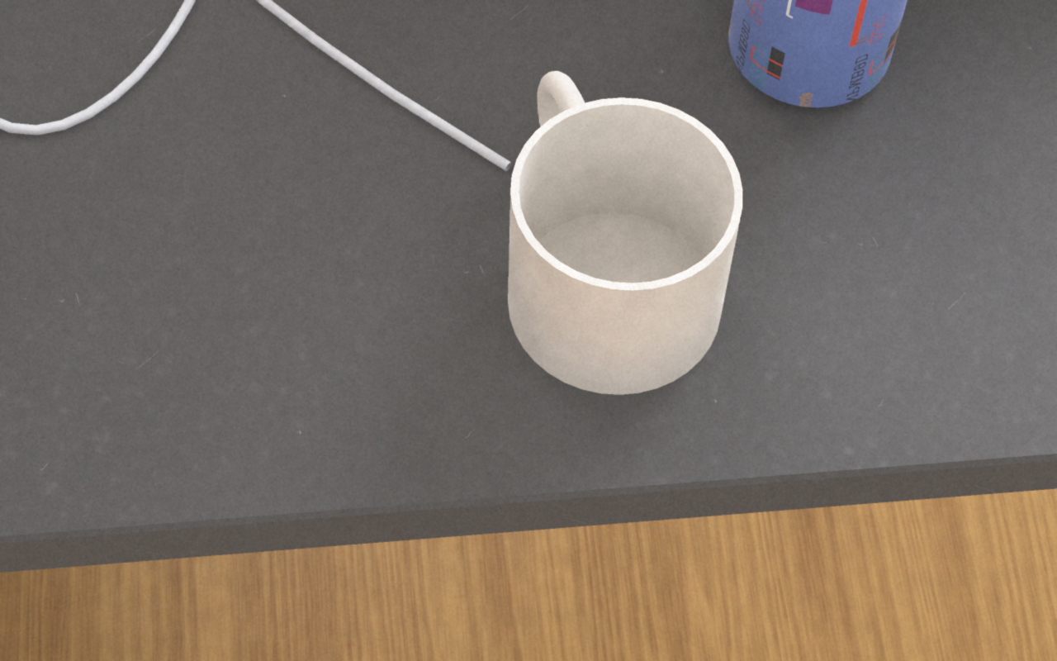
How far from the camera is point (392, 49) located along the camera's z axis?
35.23 inches

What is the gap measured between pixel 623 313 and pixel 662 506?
9.0 centimetres

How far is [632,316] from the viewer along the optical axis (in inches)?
29.89

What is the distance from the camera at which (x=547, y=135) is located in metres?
0.781

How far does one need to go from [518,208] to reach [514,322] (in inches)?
2.87

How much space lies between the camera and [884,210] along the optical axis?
858 millimetres

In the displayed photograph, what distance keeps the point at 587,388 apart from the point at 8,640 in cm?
100.9

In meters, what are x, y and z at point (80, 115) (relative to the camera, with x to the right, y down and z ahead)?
(-0.189, -0.091, 0.868)

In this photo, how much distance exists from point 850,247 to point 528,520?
17.7cm

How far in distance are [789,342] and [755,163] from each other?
3.46 inches

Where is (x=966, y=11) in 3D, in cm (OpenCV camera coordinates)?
(19.4, -14.1, 91.3)

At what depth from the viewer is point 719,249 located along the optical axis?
75.3 cm

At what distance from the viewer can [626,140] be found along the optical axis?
805 mm

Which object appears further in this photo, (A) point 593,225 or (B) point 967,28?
(B) point 967,28

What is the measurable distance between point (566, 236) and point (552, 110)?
0.172 ft

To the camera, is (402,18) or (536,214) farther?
(402,18)

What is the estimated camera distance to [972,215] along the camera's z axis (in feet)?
2.813

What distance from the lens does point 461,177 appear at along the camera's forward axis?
862 millimetres

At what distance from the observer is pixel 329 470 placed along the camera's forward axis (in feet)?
2.594

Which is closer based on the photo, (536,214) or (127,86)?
(536,214)

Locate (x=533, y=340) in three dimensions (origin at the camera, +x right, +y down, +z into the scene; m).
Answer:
(0.002, 0.004, 0.805)
